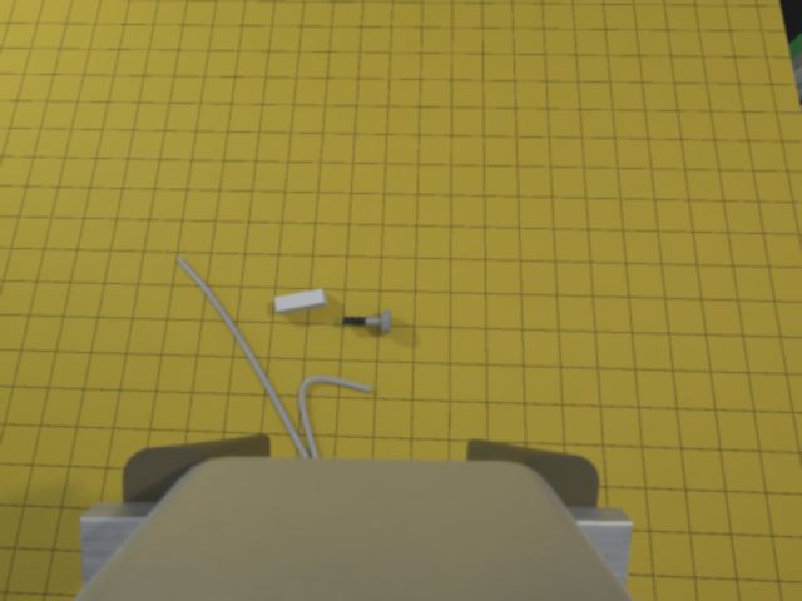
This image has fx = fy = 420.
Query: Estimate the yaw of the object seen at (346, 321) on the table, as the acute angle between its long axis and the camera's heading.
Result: approximately 84°
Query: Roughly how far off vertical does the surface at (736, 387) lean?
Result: approximately 90°
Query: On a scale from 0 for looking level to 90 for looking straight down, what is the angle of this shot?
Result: approximately 77°
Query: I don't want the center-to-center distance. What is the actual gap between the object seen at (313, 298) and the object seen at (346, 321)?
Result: approximately 1 inch
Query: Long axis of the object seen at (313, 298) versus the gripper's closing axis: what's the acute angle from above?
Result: approximately 12°
